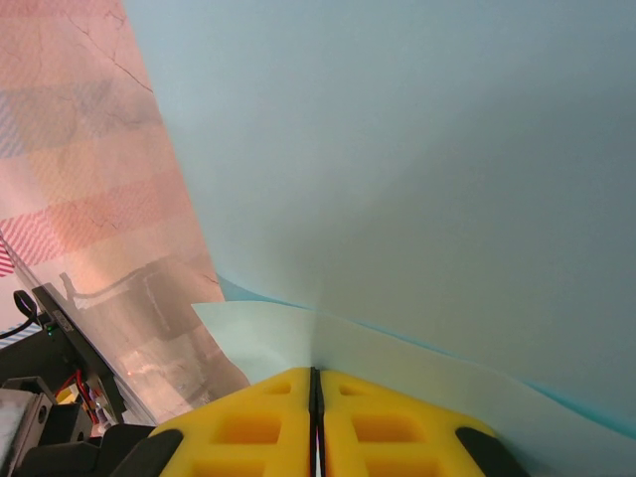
- How deep is the paper at [263, 338] relative to the fingertips, in the gripper's pointing direction?
- 13 millimetres from the fingertips.
- Should you shift left or right to be lined up with the paper at [263, 338]?
- Pretty sure it's left.
